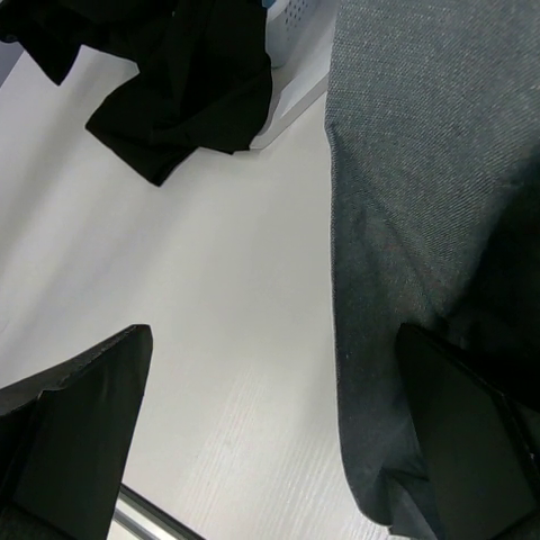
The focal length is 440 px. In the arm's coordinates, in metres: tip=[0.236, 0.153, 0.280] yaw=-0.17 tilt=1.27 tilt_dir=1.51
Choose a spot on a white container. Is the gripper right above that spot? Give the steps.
White container: pixel (278, 34)
Going straight down, the gripper lands at: (370, 404)
Offset right in the image ≈ -0.059 m
Offset up in the image ≈ 0.383 m
Image right, in the arm's axes = (cos(yaw), sin(yaw)) = (cos(-0.17), sin(-0.17)) = (0.986, -0.169)
Image up, in the arm's axes = (-sin(yaw), cos(yaw)) = (0.169, 0.986)
Move = offset right × image right + offset up × image up = -0.059 × (0.986, -0.169) + 0.383 × (0.169, 0.986) = (0.007, 0.388) m
Target = tip + move = (0.236, 0.153) + (0.007, 0.388) = (0.243, 0.541) m
Length of the move = √(0.007² + 0.388²) = 0.388 m
Lined up (within 0.02 m)? 0.388 ≥ 0.02, so no
